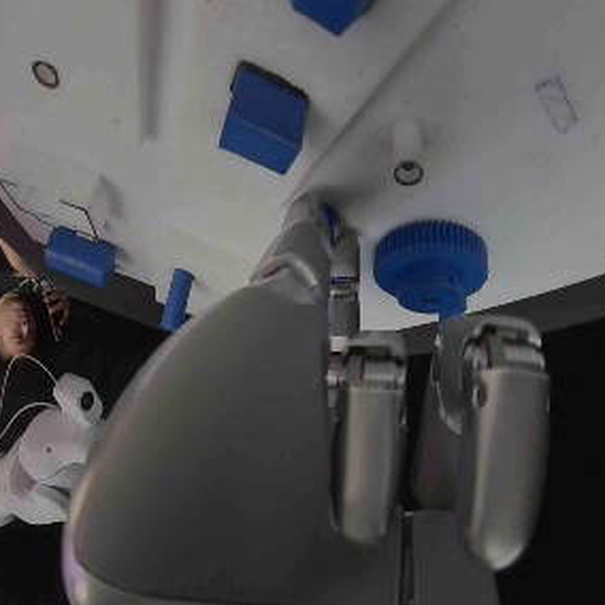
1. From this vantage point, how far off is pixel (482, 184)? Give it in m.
0.100 m
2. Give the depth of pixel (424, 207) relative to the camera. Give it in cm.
11.8 cm
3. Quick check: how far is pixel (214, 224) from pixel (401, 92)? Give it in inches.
4.6 in
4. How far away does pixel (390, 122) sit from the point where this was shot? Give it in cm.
8.6 cm
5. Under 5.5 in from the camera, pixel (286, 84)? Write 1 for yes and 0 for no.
1
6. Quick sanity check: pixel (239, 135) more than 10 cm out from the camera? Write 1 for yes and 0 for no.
0
